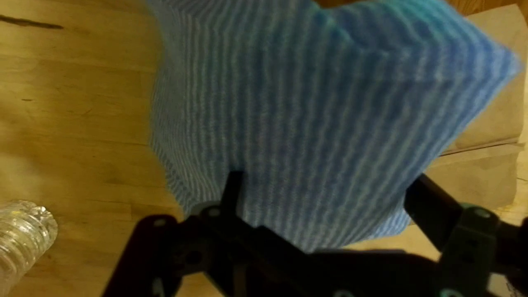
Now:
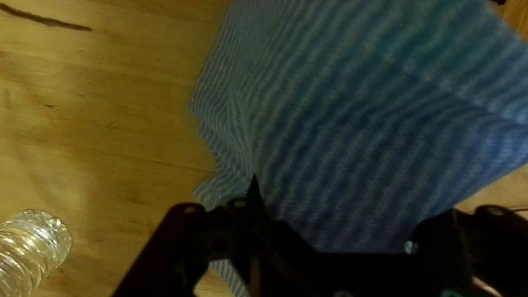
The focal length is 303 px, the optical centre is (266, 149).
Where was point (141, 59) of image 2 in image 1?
[111, 52]
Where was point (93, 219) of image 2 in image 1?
[77, 203]
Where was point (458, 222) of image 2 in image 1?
on the gripper
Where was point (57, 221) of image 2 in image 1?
[41, 208]
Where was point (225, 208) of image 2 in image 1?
on the gripper
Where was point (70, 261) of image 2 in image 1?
[57, 247]
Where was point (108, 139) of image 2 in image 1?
[86, 127]
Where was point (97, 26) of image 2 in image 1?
[67, 24]
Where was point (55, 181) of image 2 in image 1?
[37, 170]
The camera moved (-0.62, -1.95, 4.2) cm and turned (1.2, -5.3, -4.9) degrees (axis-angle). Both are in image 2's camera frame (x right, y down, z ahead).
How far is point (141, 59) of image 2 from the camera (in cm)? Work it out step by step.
In image 1: (111, 52)
Lens distortion: small
With the camera's turn undone = (111, 52) rotated by (-1.2, 5.3, 4.9) degrees = (154, 52)
Parallax in x = 154 − 141 = 13 px
Pixels from centre = 154 − 266 = -112 px
Depth = (focal length × move right − pixels from centre × move ahead) ÷ parallax = (303 × (-0.62) − (-112) × 4.2) ÷ 13 = (-187.86 − (-470.4)) ÷ 13 = 282.54 ÷ 13 = 21.7 cm
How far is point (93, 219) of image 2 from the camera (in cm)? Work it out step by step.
In image 1: (77, 203)
Lens distortion: small
With the camera's turn undone = (77, 203) rotated by (-1.2, 5.3, 4.9) degrees = (109, 192)
Parallax in y = 192 − 219 = -27 px
Pixels from centre = 192 − 149 = 43 px
Depth = (focal length × move down − pixels from centre × move ahead) ÷ parallax = (303 × (-1.95) − 43 × 4.2) ÷ (-27) = (-590.85 − 180.6) ÷ (-27) = -771.45 ÷ (-27) = 28.6 cm
